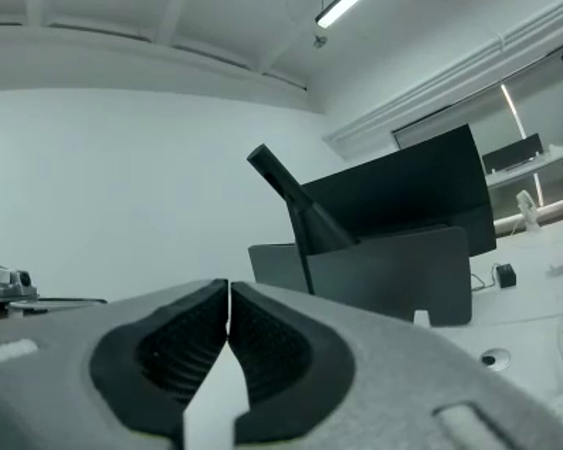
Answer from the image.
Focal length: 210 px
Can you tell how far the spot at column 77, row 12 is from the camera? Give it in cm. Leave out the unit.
86.7
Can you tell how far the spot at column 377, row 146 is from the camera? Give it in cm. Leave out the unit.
350.5
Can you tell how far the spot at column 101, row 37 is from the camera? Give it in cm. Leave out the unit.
118.0
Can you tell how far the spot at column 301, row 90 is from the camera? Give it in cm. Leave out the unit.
363.5
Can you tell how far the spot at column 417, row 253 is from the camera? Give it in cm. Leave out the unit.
52.6
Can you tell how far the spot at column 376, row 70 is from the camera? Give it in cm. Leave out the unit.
286.1
